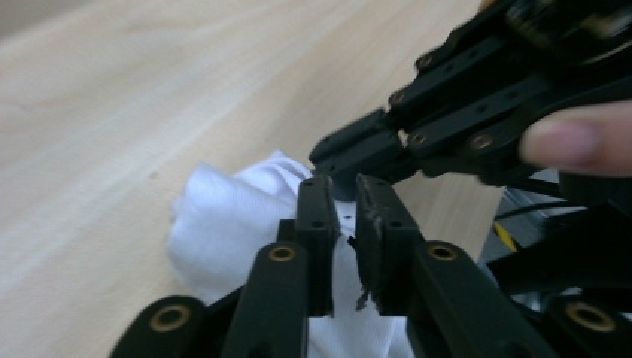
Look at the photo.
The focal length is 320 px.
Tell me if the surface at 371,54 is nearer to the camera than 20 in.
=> Yes
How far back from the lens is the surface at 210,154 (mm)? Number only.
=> 177
